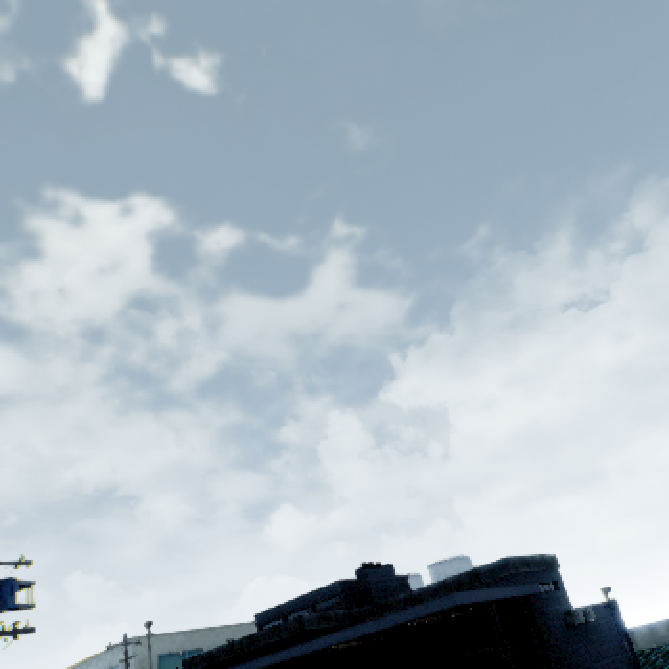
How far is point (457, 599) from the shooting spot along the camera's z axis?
18198 mm

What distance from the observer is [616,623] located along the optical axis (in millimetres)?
25463

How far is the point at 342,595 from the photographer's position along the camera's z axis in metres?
27.5

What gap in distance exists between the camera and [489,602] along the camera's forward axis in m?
19.3

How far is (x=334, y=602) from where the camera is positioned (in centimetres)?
2796

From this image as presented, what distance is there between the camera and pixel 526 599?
21.0 meters

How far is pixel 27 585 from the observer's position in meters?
17.1

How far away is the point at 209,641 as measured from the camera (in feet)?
135

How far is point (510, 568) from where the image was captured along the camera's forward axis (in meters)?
22.6
